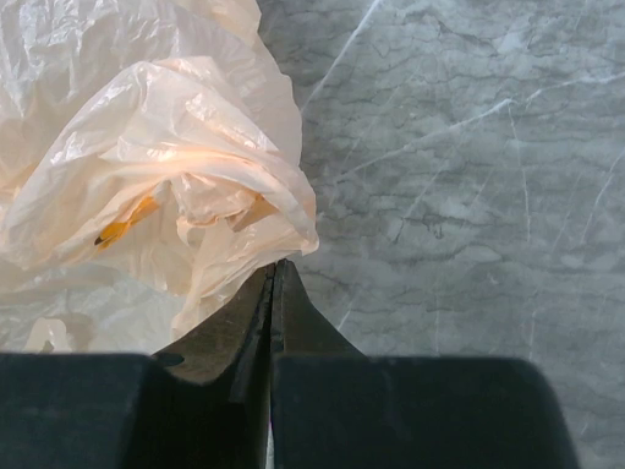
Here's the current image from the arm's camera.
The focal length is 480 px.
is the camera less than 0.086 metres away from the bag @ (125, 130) No.
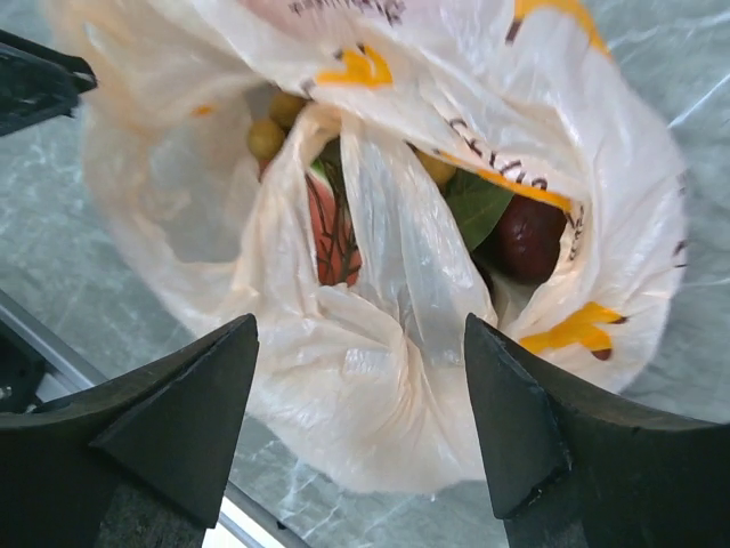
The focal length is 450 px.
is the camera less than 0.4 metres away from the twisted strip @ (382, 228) Yes.
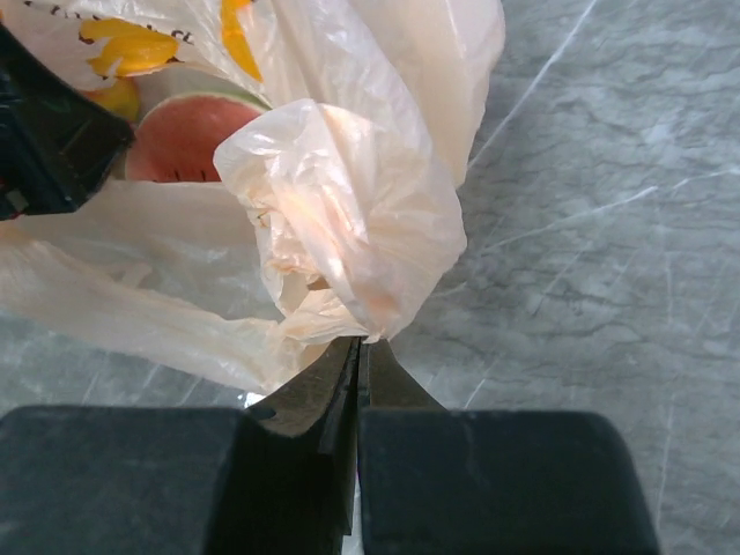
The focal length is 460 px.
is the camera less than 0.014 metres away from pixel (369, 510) No.
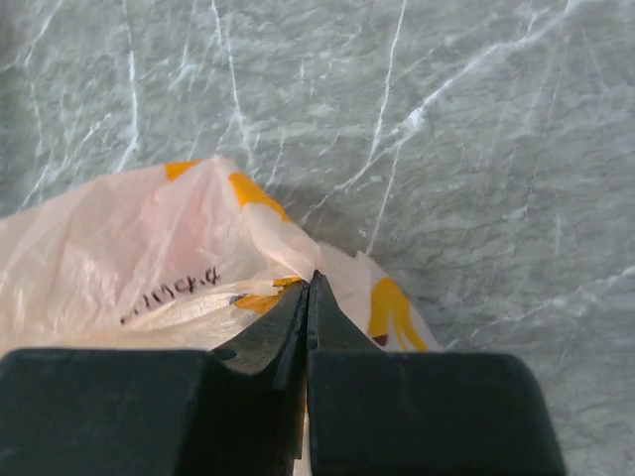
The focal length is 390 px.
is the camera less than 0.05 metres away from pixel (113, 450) Yes.
